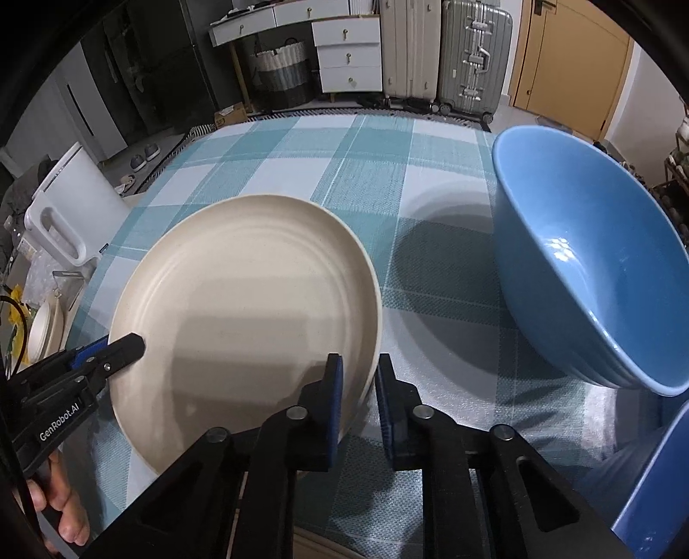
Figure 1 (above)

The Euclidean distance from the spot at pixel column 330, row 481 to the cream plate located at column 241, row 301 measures 125 mm.
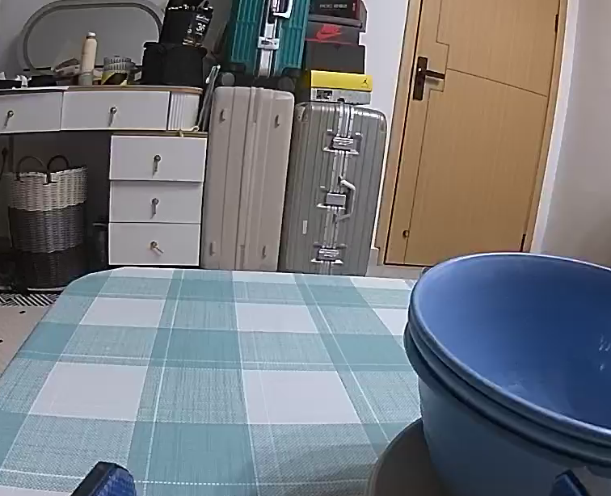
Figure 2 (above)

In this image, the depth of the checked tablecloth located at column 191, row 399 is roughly 337 mm.
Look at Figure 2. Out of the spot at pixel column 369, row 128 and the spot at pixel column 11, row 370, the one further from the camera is the spot at pixel column 369, row 128.
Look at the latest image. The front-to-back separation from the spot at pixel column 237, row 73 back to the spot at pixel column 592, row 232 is 587 mm.
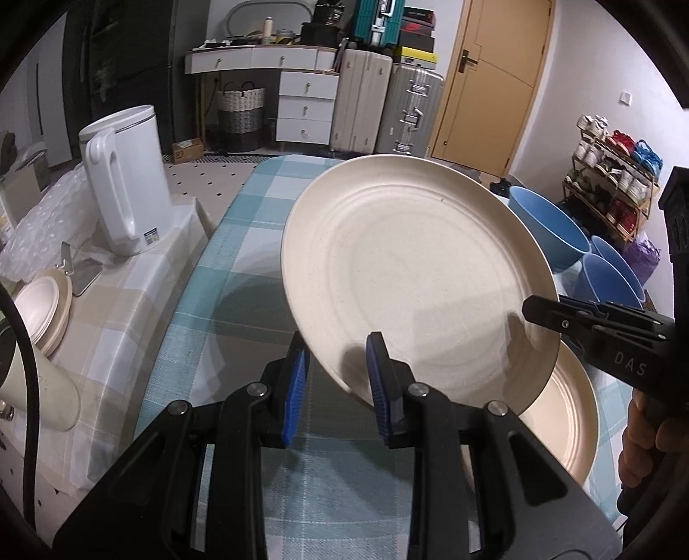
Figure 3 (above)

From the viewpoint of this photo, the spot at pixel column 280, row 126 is 1551 mm away.
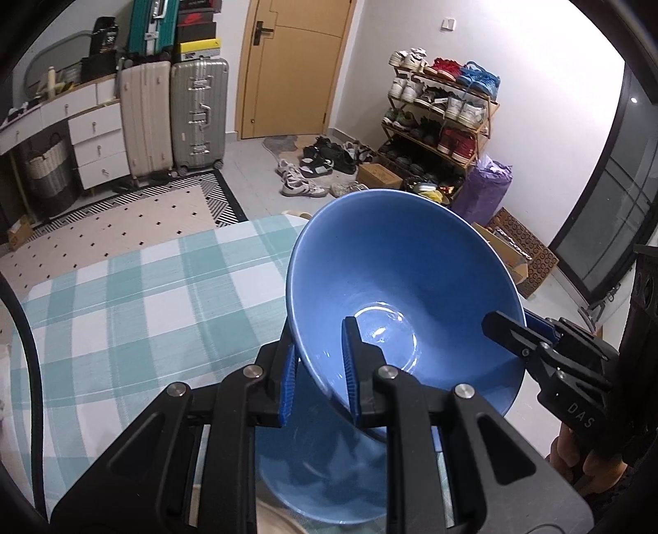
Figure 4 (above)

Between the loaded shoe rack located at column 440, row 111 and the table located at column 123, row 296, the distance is 1610 mm.
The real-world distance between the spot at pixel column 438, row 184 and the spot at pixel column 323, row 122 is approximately 1565 mm.
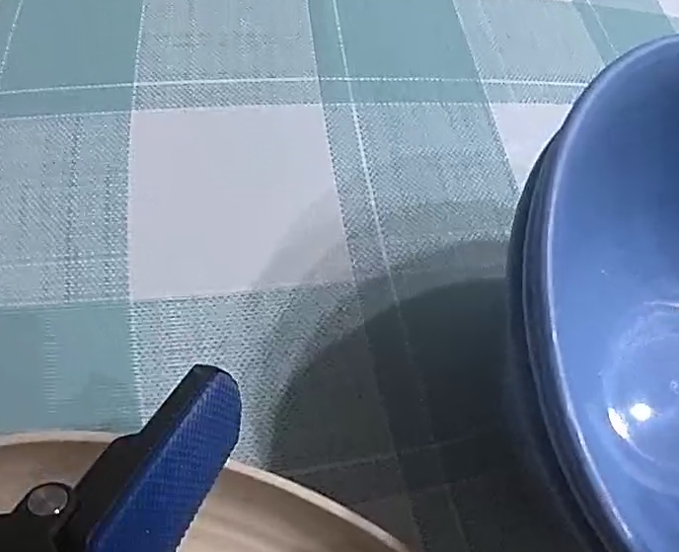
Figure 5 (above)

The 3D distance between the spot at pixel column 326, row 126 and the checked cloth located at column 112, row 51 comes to 100 mm.
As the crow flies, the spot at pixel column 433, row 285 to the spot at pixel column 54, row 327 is 134 mm.
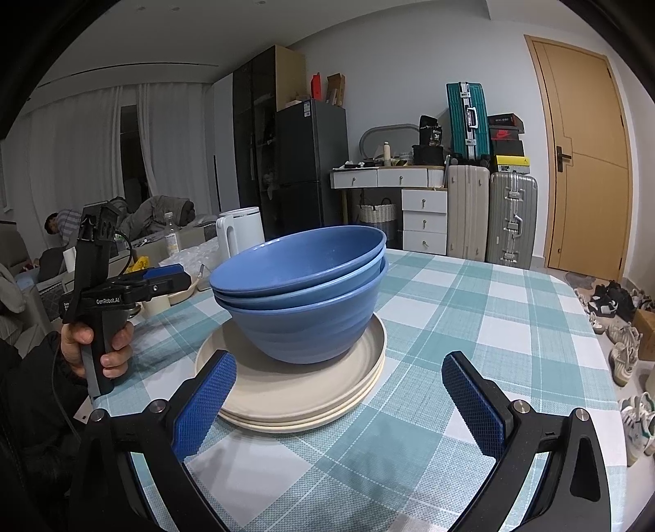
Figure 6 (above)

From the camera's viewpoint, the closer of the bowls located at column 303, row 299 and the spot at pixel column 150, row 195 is the bowls located at column 303, row 299.
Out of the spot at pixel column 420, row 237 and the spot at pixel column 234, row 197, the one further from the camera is the spot at pixel column 234, row 197.
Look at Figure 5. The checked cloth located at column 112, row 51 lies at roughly 234 mm from the camera.
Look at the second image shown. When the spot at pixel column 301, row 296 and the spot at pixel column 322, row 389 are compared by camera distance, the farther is the spot at pixel column 301, row 296.
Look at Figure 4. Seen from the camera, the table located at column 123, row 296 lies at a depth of 332 mm.
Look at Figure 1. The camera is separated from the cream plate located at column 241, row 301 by 166 mm.
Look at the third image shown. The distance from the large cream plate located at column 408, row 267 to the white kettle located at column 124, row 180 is 396 mm.
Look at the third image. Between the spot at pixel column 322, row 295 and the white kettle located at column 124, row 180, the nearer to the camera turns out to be the spot at pixel column 322, row 295.
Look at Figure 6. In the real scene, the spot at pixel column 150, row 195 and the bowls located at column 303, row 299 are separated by 3426 mm, point to point.
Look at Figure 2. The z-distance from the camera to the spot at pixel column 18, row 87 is 1654 mm.
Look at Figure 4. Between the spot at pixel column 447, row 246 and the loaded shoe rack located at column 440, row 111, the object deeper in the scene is the loaded shoe rack located at column 440, row 111.
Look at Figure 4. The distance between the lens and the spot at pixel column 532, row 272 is 1165 mm.
